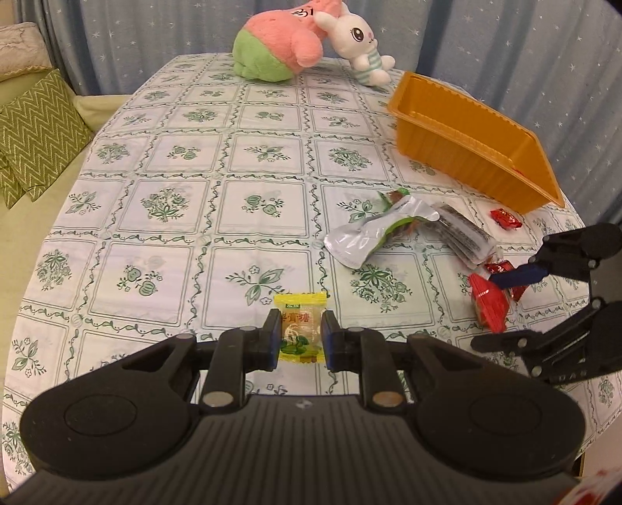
How far is the yellow candy packet at [300, 330] located from the silver-green pouch at [373, 229] (m)? Use a full sentence. -> The straight-line distance between the yellow candy packet at [300, 330] and the silver-green pouch at [373, 229] is 0.137 m.
Please give distance of the pink-green plush at [276, 47] from the spot at [301, 45]. [m] Use a full sentence. -> Between the pink-green plush at [276, 47] and the spot at [301, 45], the distance is 0.042 m.
How far is the pink-green plush at [276, 47] beyond the silver-green pouch at [373, 229] as seen from the camera (m)? Use a full sentence. -> Relative to the camera, the pink-green plush at [276, 47] is deeper than the silver-green pouch at [373, 229] by 0.141 m.
Work out how far the yellow candy packet at [300, 330] is from the camera's viewpoint. [m] Use a full sentence. -> The camera is separated from the yellow candy packet at [300, 330] by 0.141 m.
